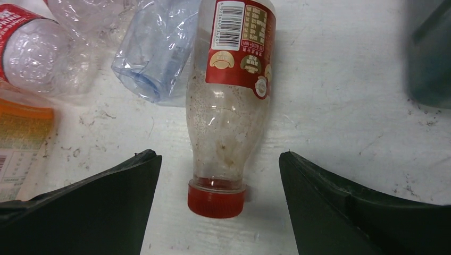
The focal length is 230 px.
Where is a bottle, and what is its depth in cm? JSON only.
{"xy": [231, 79], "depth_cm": 14.1}
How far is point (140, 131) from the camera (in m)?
0.210
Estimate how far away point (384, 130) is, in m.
0.164
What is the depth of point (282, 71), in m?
0.186
